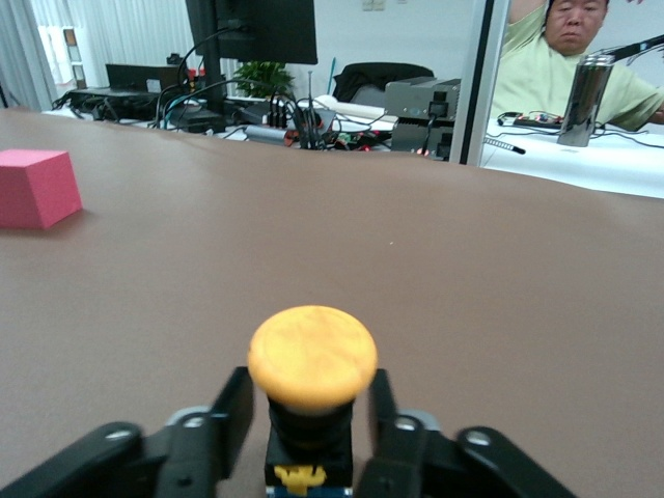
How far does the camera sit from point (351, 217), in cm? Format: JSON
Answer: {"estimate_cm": 41.6}
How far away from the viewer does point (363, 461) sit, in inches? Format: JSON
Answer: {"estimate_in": 6.7}
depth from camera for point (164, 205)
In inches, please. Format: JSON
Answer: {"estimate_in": 17.0}
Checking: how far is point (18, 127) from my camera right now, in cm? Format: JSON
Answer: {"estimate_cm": 81.5}
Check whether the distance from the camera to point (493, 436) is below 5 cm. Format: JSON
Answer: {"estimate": false}
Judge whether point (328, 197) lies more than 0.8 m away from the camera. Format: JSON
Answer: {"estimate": false}
